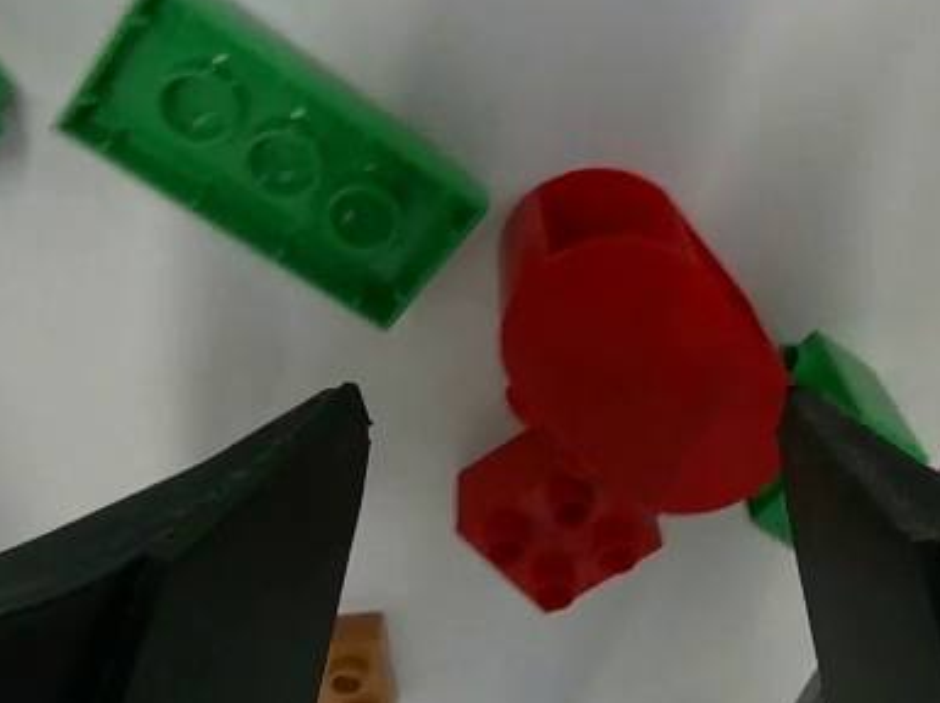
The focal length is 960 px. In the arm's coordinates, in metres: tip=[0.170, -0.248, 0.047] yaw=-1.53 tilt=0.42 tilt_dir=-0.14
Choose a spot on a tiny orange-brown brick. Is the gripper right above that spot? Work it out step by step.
Tiny orange-brown brick: pixel (352, 672)
Going straight down, the gripper lands at: (565, 363)
Offset right in the picture ≈ -0.050 m
Offset up in the picture ≈ -0.091 m
Picture right, in the arm's axes = (cos(yaw), sin(yaw)) = (cos(-1.53), sin(-1.53)) = (0.041, -0.999)
Picture up, in the arm's axes = (-sin(yaw), cos(yaw)) = (0.999, 0.041)
Move = offset right · picture right + offset up · picture up = -0.050 · (0.041, -0.999) + (-0.091) · (0.999, 0.041) = (-0.093, 0.046) m
Goal = tip + move = (0.170, -0.248) + (-0.093, 0.046) = (0.077, -0.202) m
Distance to move = √((-0.093)² + 0.046²) = 0.104 m
Lined up (within 0.02 m)? 0.104 ≥ 0.02, so no
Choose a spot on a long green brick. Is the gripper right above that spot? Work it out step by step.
Long green brick: pixel (274, 147)
Going straight down, the gripper lands at: (565, 363)
Offset right in the picture ≈ -0.048 m
Offset up in the picture ≈ 0.033 m
Picture right, in the arm's axes = (cos(yaw), sin(yaw)) = (cos(-1.53), sin(-1.53)) = (0.041, -0.999)
Picture up, in the arm's axes = (-sin(yaw), cos(yaw)) = (0.999, 0.041)
Move = offset right · picture right + offset up · picture up = -0.048 · (0.041, -0.999) + 0.033 · (0.999, 0.041) = (0.031, 0.049) m
Goal = tip + move = (0.170, -0.248) + (0.031, 0.049) = (0.201, -0.199) m
Distance to move = √(0.031² + 0.049²) = 0.058 m
Lined up (within 0.02 m)? 0.058 ≥ 0.02, so no
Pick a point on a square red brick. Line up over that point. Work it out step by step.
Square red brick: pixel (555, 526)
Going straight down, the gripper lands at: (565, 363)
Offset right in the picture ≈ -0.003 m
Offset up in the picture ≈ -0.046 m
Picture right, in the arm's axes = (cos(yaw), sin(yaw)) = (cos(-1.53), sin(-1.53)) = (0.041, -0.999)
Picture up, in the arm's axes = (-sin(yaw), cos(yaw)) = (0.999, 0.041)
Move = offset right · picture right + offset up · picture up = -0.003 · (0.041, -0.999) + (-0.046) · (0.999, 0.041) = (-0.046, 0.001) m
Goal = tip + move = (0.170, -0.248) + (-0.046, 0.001) = (0.124, -0.247) m
Distance to move = √((-0.046)² + 0.001²) = 0.046 m
Already lined up (within 0.02 m)? 0.046 ≥ 0.02, so no
